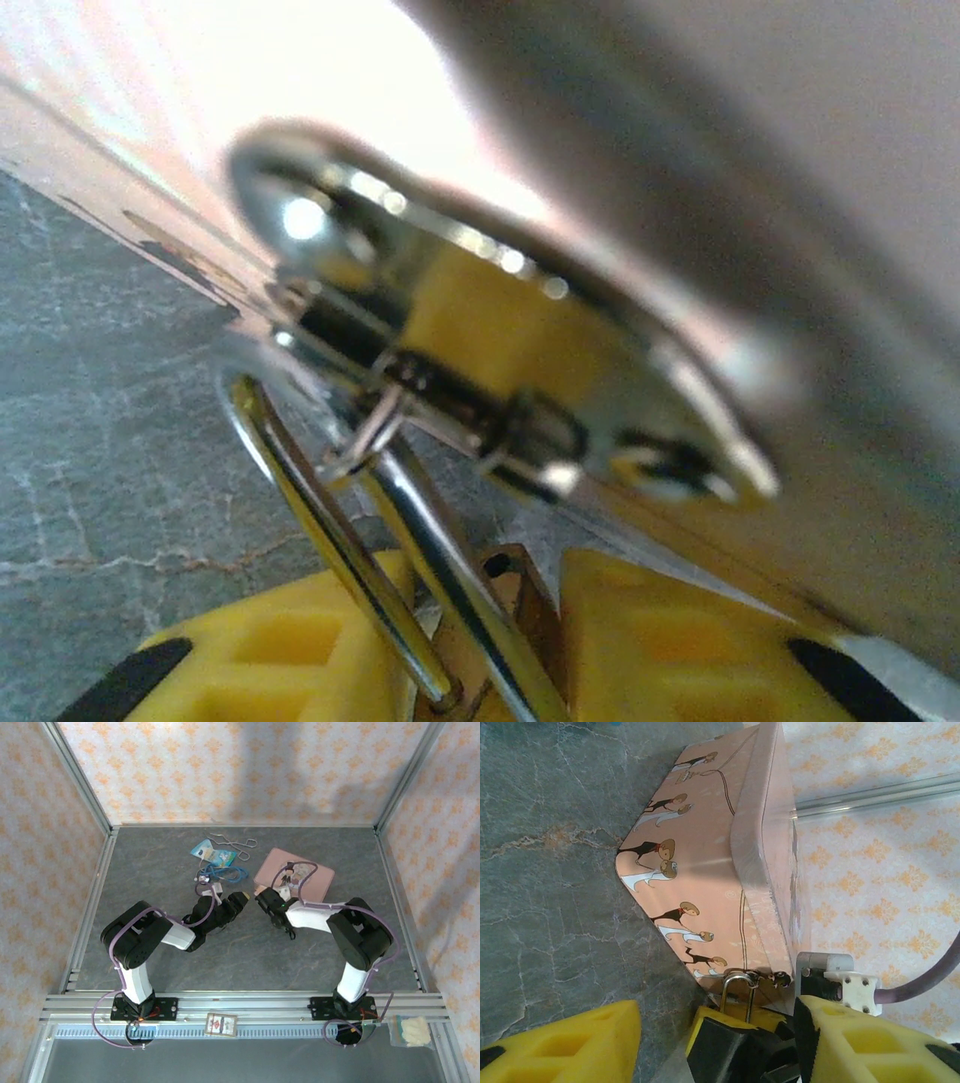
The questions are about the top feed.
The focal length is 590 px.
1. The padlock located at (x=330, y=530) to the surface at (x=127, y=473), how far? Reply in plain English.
~4.1 centimetres
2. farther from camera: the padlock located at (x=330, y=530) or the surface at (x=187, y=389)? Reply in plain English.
The surface at (x=187, y=389) is more distant.
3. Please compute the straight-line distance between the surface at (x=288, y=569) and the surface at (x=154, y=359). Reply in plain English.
Looks like 3.7 centimetres.
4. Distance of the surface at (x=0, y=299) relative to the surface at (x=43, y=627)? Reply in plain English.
I'd say 4.4 centimetres.
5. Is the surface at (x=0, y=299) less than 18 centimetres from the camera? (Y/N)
Y
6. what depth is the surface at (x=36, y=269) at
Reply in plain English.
The camera is 8.0 centimetres from the surface at (x=36, y=269).
